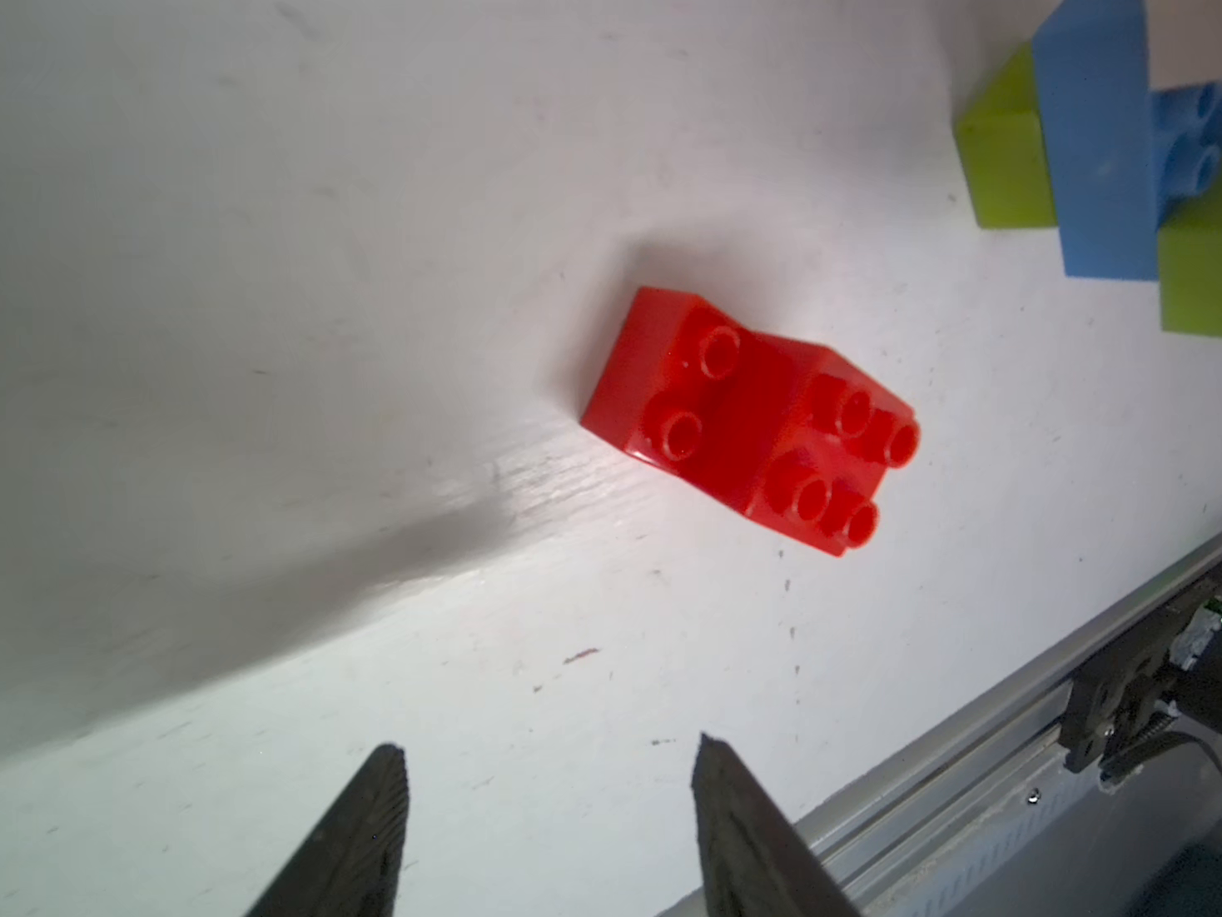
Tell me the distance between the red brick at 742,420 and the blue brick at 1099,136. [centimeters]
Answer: 10.1
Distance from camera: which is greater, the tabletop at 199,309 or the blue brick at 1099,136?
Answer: blue brick
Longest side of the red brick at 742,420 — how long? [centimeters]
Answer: 6.1
